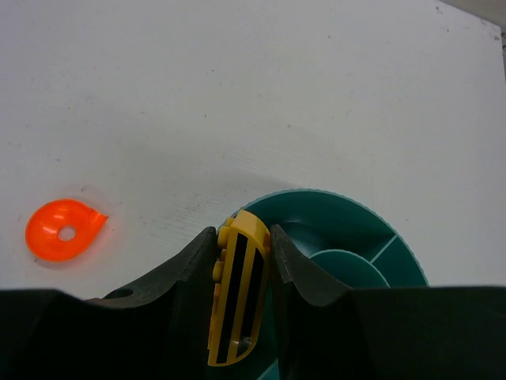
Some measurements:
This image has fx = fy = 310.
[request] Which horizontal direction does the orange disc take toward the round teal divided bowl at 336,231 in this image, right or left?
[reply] Right.
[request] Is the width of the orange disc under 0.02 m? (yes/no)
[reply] No.
